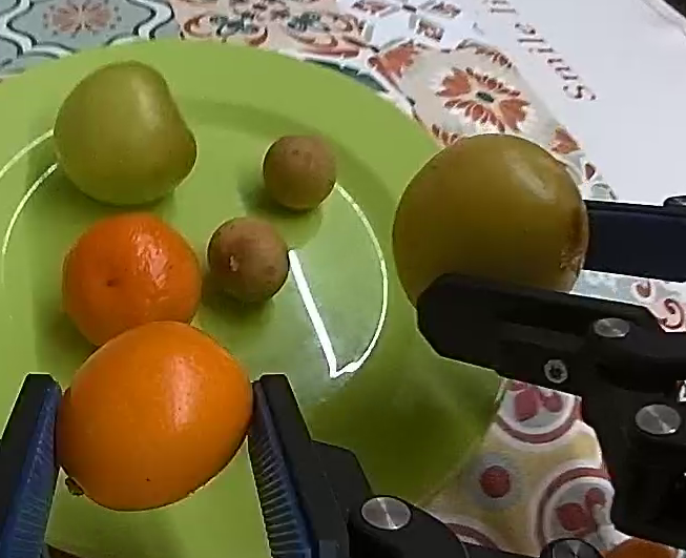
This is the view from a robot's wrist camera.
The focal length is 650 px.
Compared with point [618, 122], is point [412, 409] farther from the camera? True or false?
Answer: False.
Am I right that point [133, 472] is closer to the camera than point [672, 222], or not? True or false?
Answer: True.
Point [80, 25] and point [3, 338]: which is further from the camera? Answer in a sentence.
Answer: The farther one is point [80, 25].
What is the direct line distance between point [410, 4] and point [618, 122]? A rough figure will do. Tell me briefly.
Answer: About 15cm apart.
